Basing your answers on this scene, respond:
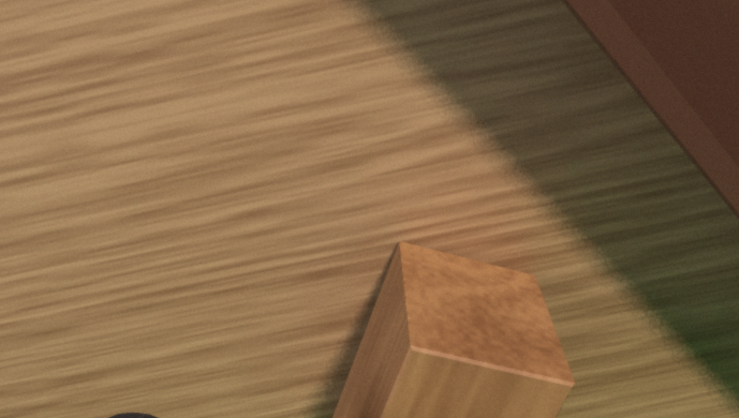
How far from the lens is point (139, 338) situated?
16.0cm

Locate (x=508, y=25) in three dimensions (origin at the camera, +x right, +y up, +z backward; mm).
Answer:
(23, 31, -130)

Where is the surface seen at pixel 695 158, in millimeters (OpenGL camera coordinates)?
(50, 8, -120)

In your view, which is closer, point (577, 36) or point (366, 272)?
point (577, 36)

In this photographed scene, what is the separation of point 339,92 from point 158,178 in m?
0.037

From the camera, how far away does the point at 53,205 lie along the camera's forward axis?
0.475 ft

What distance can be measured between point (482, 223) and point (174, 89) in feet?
0.200

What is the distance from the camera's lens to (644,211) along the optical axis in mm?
148

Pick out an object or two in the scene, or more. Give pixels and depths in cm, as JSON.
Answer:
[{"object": "block", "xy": [453, 360], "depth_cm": 12.3}]

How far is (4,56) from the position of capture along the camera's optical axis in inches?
5.17

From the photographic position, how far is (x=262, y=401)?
0.169 meters

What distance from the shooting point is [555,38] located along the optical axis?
13.2cm

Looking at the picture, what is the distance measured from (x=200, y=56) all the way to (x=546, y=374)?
7.7 cm

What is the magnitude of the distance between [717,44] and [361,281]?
7.7 centimetres

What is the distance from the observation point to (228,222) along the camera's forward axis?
14.7 cm

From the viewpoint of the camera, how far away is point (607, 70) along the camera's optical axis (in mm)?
135
